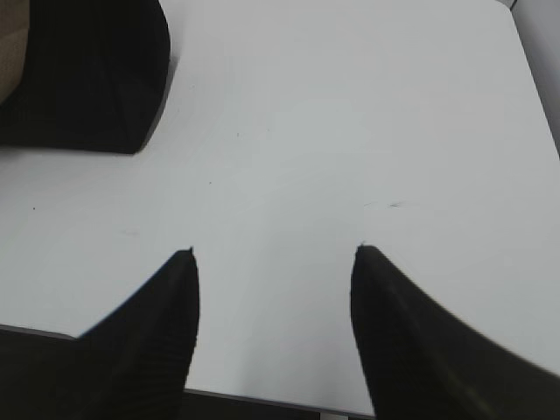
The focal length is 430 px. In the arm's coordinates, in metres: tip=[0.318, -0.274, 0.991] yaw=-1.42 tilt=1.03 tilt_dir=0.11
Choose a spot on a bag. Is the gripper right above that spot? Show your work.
Bag: at (88, 79)
Where the gripper would land: (256, 408)
Offset right in the image ~ -0.140 m
Offset up in the image ~ 0.231 m
Image right, in the arm's axes = (cos(yaw), sin(yaw)) = (cos(-1.42), sin(-1.42)) = (0.150, -0.989)
Image up, in the arm's axes = (-sin(yaw), cos(yaw)) = (0.989, 0.150)
Move = offset right * image right + offset up * image up = -0.140 * (0.150, -0.989) + 0.231 * (0.989, 0.150) = (0.207, 0.173) m
Target = tip + move = (0.318, -0.274) + (0.207, 0.173) = (0.525, -0.101) m
Length of the move = sqrt(0.207**2 + 0.173**2) = 0.270 m
Lined up (within 0.02 m)? 0.270 >= 0.02, so no
